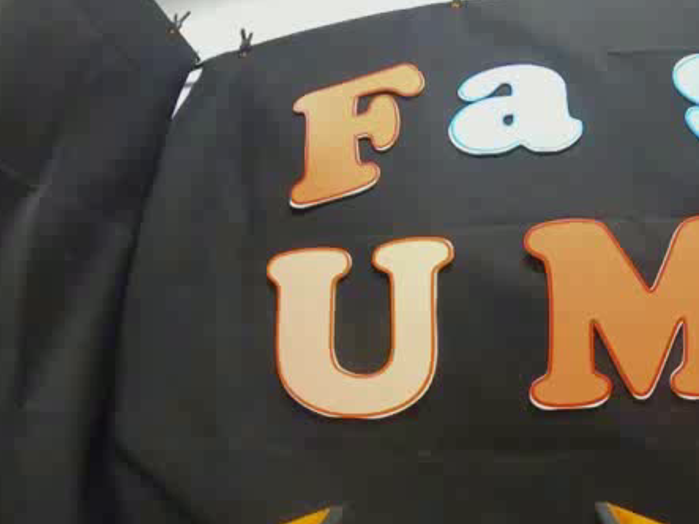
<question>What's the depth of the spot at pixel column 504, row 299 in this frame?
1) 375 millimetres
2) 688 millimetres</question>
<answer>2) 688 millimetres</answer>
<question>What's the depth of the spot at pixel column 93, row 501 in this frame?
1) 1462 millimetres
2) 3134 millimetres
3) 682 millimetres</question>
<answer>3) 682 millimetres</answer>
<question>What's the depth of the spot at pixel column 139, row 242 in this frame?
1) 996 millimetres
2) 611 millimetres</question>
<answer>1) 996 millimetres</answer>
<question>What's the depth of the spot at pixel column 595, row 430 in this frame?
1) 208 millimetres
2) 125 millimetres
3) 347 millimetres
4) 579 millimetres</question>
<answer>4) 579 millimetres</answer>
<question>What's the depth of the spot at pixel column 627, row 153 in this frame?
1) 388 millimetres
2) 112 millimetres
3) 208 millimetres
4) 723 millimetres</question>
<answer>4) 723 millimetres</answer>
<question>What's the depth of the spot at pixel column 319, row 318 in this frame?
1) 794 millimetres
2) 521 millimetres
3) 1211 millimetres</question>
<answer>1) 794 millimetres</answer>
